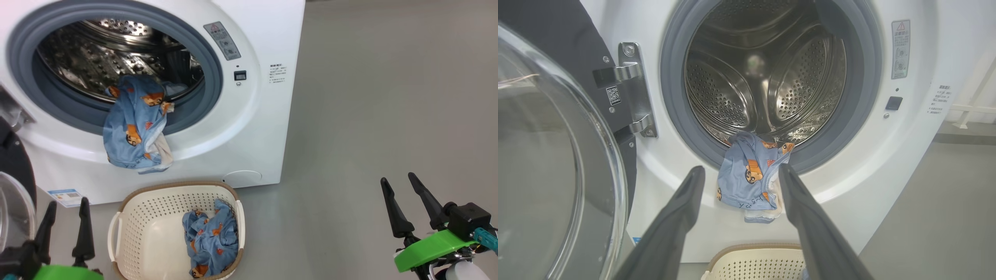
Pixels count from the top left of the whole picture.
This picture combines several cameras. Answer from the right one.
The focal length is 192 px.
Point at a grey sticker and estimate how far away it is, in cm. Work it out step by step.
Position in the image: (900, 48)
Endpoints: (900, 78), (901, 20)
Size in the image = √((901 − 900)² + (78 − 20)²) = 58 px
Physical size ≈ 7.9 cm
Distance from the camera = focal length × physical size / size in the image = 192 × 7.9 / 58 = 26.2 cm
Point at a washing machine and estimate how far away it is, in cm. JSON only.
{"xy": [887, 175], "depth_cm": 35.0}
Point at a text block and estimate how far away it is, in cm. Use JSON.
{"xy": [941, 99], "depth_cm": 27.8}
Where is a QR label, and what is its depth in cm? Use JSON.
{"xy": [614, 95], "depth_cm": 22.4}
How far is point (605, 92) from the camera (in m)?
0.211
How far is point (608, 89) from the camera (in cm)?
21.5
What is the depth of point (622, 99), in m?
0.238
